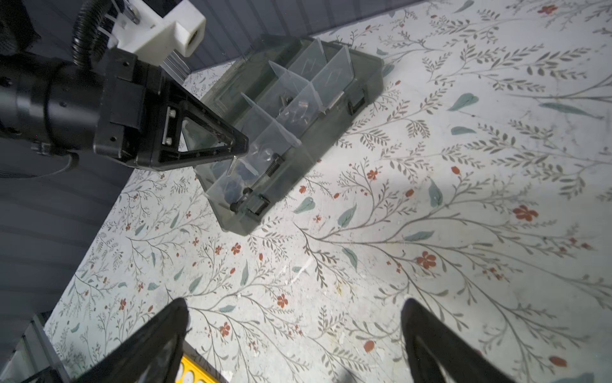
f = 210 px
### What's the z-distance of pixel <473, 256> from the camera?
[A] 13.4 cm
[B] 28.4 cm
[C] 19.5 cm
C

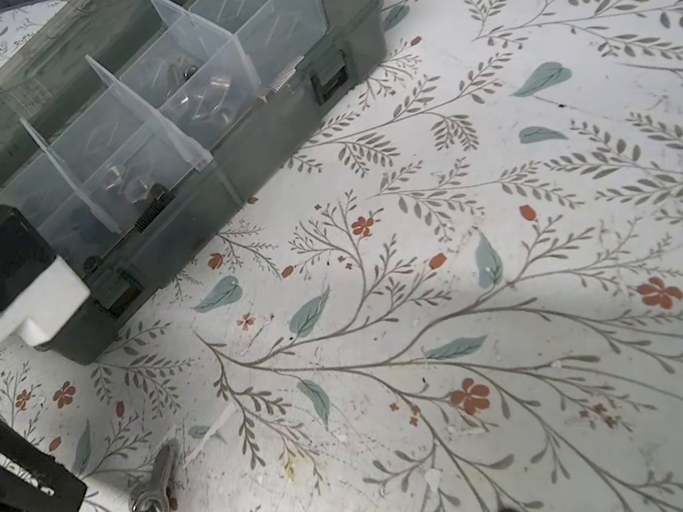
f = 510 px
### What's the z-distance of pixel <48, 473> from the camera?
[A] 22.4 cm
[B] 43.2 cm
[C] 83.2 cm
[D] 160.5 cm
A

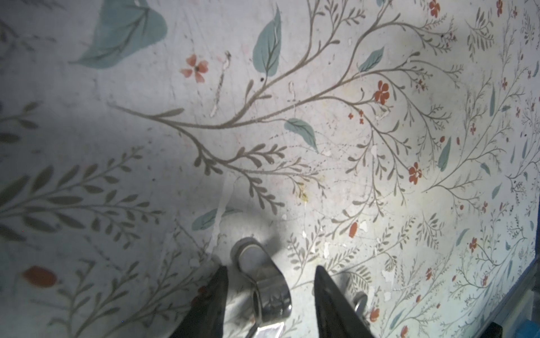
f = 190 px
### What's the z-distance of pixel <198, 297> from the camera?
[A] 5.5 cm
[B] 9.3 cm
B

